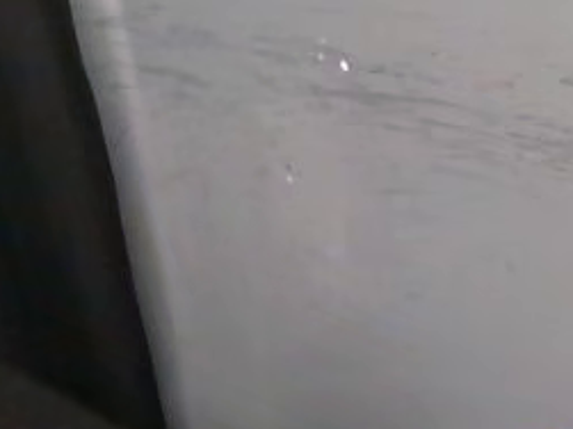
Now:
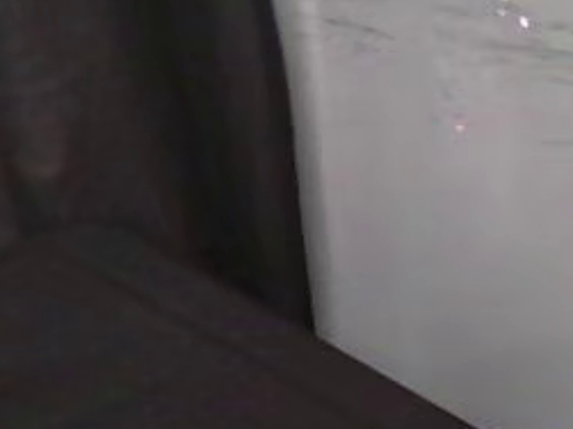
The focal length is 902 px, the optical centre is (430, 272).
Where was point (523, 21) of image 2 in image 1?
[344, 65]
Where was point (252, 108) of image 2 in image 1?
[63, 168]
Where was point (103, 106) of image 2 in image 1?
out of view
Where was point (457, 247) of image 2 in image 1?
[300, 305]
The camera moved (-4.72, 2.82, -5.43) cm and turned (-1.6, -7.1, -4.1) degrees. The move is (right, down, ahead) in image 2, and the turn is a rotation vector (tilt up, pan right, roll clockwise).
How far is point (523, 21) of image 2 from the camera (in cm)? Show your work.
In image 1: (344, 65)
Lens distortion: small
Without the rotation = (344, 65) rotated by (1.6, 7.1, 4.1) degrees = (472, 37)
Shift in x = 472 - 523 = -51 px
Pixels from centre = 472 - 430 = 42 px
Depth = (focal length * move right - pixels from centre * move ahead) / shift = (902 * (-4.72) - 42 * (-5.43)) / (-51) = (-4257.44 - (-228.06)) / (-51) = -4029.38 / (-51) = 79.0 cm
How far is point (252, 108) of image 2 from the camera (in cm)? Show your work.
In image 1: (63, 168)
Lens distortion: small
Without the rotation = (63, 168) rotated by (1.6, 7.1, 4.1) degrees = (195, 126)
Shift in x = 195 - 252 = -57 px
Pixels from centre = 195 - 430 = -235 px
Depth = (focal length * move right - pixels from centre * move ahead) / shift = (902 * (-4.72) - (-235) * (-5.43)) / (-57) = (-4257.44 - 1276.05) / (-57) = -5533.49 / (-57) = 97.1 cm
